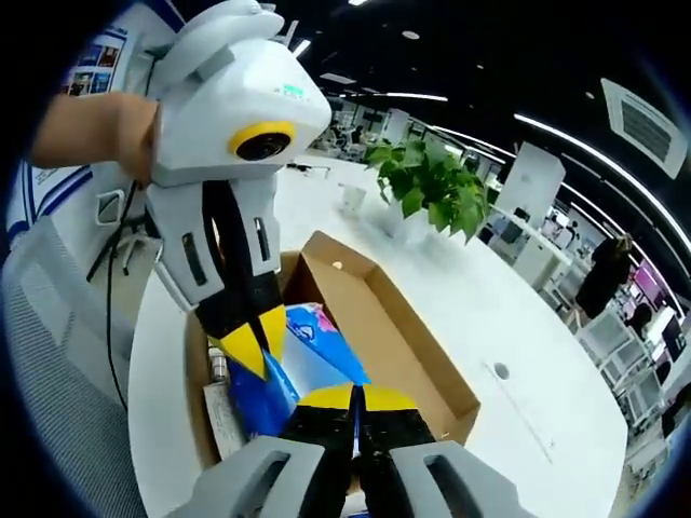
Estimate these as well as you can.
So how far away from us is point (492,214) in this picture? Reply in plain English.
The estimated depth of point (492,214) from the camera is 370.7 centimeters.
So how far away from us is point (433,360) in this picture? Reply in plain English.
The estimated depth of point (433,360) from the camera is 30.3 centimeters.
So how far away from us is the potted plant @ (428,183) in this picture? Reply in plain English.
The estimated depth of the potted plant @ (428,183) from the camera is 50.0 centimeters.
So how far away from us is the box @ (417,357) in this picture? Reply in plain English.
The estimated depth of the box @ (417,357) from the camera is 31.9 centimeters.
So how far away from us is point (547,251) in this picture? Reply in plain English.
The estimated depth of point (547,251) from the camera is 209.1 centimeters.
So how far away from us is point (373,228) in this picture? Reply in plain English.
The estimated depth of point (373,228) from the camera is 68.0 centimeters.
